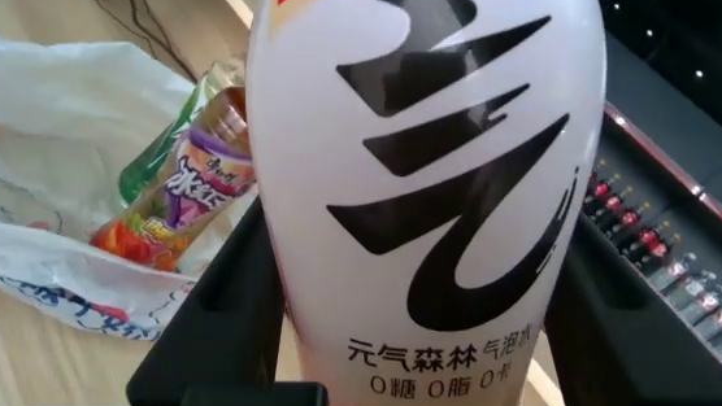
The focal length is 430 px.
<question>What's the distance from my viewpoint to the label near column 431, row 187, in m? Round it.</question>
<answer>The label near column 431, row 187 lies at roughly 0.06 metres from the camera.</answer>
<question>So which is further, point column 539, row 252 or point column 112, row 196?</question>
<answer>Looking at point column 539, row 252 and point column 112, row 196, the one further back is point column 112, row 196.</answer>
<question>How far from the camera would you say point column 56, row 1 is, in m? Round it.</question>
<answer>The scene depth at point column 56, row 1 is 0.58 metres.</answer>
